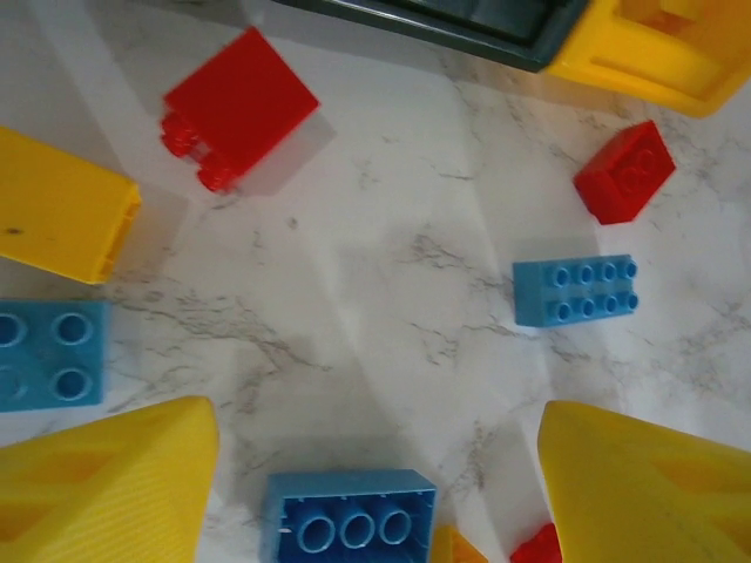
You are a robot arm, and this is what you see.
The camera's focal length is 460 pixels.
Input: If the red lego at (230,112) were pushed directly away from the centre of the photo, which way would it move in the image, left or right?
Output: left
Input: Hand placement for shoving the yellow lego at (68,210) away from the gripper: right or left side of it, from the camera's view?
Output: right
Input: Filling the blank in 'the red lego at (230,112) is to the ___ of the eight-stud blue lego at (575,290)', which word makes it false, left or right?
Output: right
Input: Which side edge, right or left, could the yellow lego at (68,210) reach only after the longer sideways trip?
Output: right
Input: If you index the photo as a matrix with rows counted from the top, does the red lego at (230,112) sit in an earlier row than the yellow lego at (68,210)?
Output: yes
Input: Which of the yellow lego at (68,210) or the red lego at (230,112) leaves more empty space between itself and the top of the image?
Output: the yellow lego
